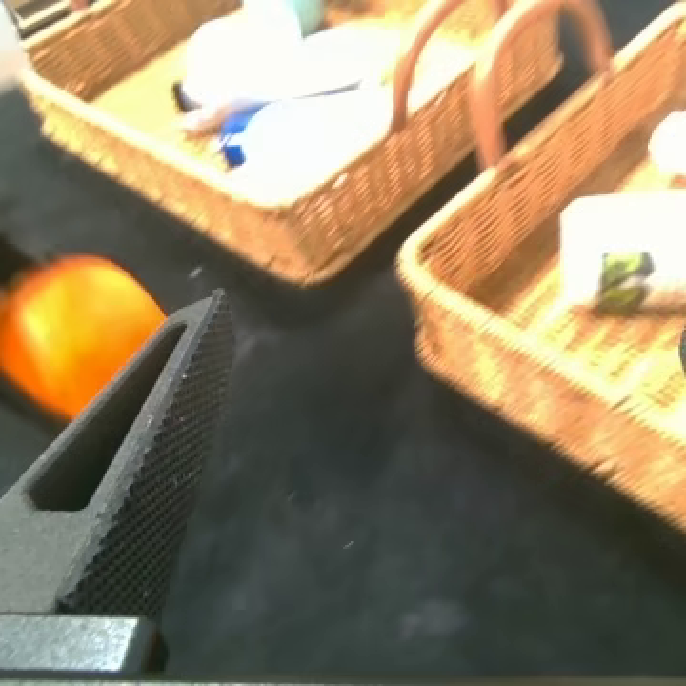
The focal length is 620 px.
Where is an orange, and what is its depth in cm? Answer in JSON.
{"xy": [75, 317], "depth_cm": 23.7}
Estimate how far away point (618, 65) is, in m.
0.375
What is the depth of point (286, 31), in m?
0.523
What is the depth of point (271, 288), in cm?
40.6
